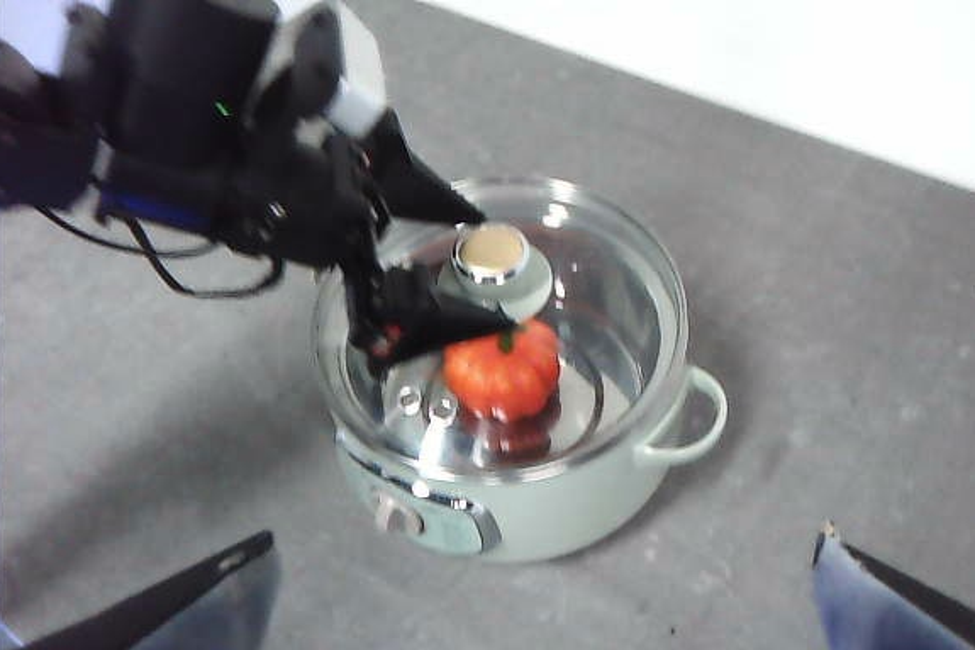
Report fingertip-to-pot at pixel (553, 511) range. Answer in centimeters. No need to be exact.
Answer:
33 centimetres.
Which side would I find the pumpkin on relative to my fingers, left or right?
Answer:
Left.
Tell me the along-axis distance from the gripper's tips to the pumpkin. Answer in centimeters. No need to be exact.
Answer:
37 centimetres.
